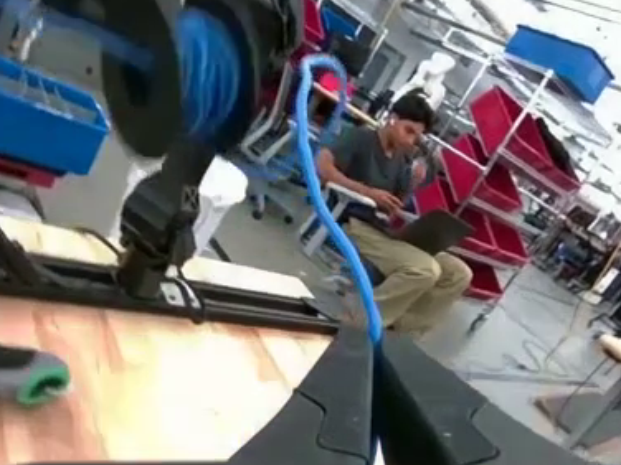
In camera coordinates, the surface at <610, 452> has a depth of 112.5 in.
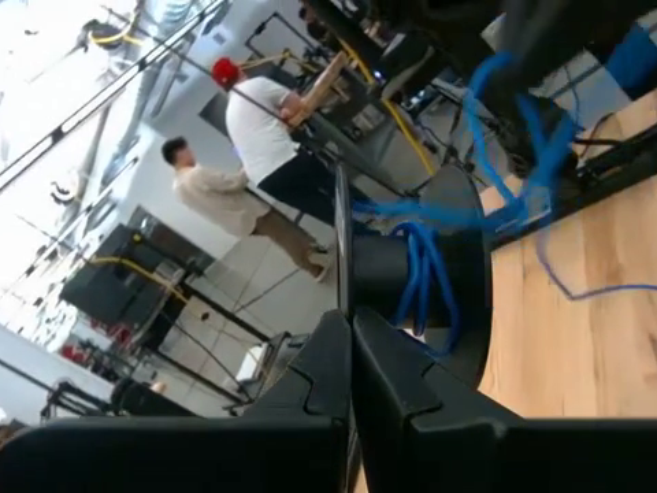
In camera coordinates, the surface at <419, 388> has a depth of 2.5 in.
